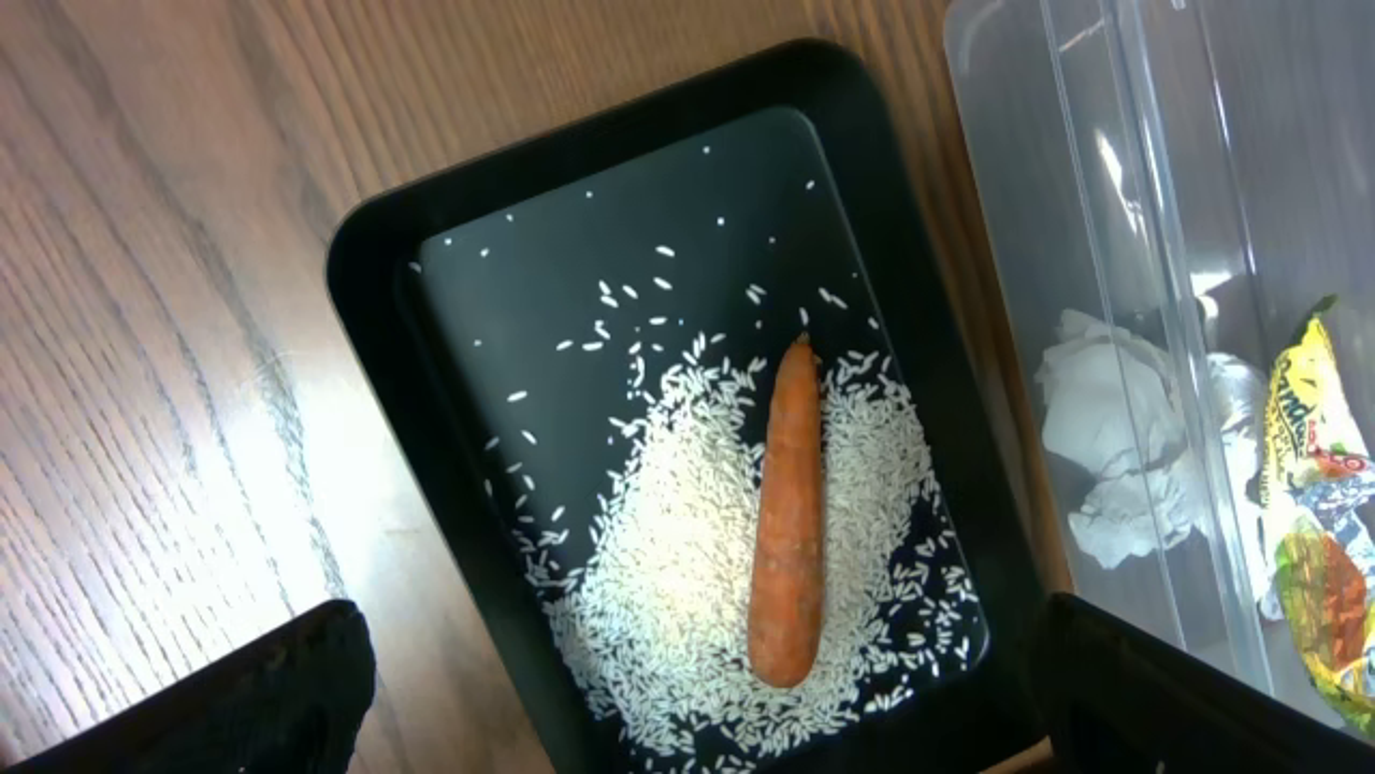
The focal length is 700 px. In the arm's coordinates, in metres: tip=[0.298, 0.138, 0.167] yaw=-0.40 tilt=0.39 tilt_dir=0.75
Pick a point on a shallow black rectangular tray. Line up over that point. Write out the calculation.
Shallow black rectangular tray: at (961, 727)
Where the gripper would land: (614, 430)
Offset right in the image ≈ 0.143 m
Offset up in the image ≈ -0.126 m
Image right, in the arm's axes = (cos(yaw), sin(yaw)) = (cos(-0.40), sin(-0.40)) = (0.921, -0.389)
Image up, in the arm's axes = (-sin(yaw), cos(yaw)) = (0.389, 0.921)
Move = offset right × image right + offset up × image up = 0.143 × (0.921, -0.389) + (-0.126) × (0.389, 0.921) = (0.083, -0.172) m
Goal = tip + move = (0.298, 0.138) + (0.083, -0.172) = (0.381, -0.034) m
Distance to move = √(0.083² + (-0.172)²) = 0.191 m
Lined up already (within 0.02 m)? 0.191 ≥ 0.02, so no
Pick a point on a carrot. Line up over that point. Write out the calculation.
Carrot: at (789, 570)
Where the gripper would land: (614, 430)
Offset right in the image ≈ 0.063 m
Offset up in the image ≈ -0.048 m
Image right, in the arm's axes = (cos(yaw), sin(yaw)) = (cos(-0.40), sin(-0.40)) = (0.921, -0.389)
Image up, in the arm's axes = (-sin(yaw), cos(yaw)) = (0.389, 0.921)
Move = offset right × image right + offset up × image up = 0.063 × (0.921, -0.389) + (-0.048) × (0.389, 0.921) = (0.039, -0.069) m
Goal = tip + move = (0.298, 0.138) + (0.039, -0.069) = (0.337, 0.069) m
Distance to move = √(0.039² + (-0.069)²) = 0.079 m
Lined up already (within 0.02 m)? 0.079 ≥ 0.02, so no
